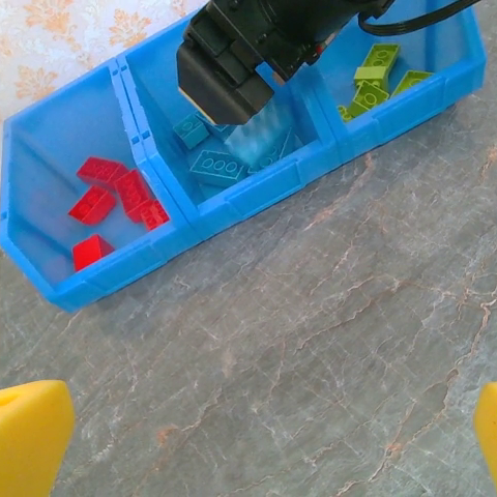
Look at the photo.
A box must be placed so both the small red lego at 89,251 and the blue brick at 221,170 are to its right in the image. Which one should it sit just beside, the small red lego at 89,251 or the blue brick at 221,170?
The small red lego.
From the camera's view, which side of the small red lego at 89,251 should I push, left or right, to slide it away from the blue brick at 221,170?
Right.
